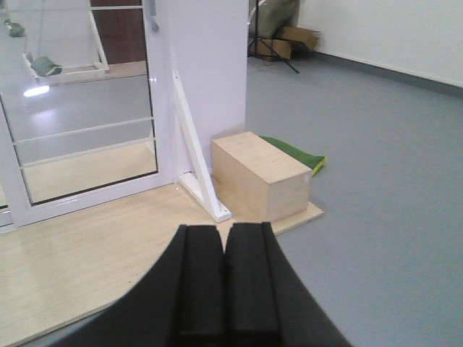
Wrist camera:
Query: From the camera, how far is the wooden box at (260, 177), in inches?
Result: 58.8 in
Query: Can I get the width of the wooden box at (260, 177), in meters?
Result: 0.313 m
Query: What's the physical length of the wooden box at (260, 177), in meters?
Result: 0.537 m
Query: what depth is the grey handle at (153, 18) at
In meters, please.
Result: 1.449 m
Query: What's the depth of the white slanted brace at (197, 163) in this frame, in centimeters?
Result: 158.2 cm
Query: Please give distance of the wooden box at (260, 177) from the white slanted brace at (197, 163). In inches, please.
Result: 11.5 in
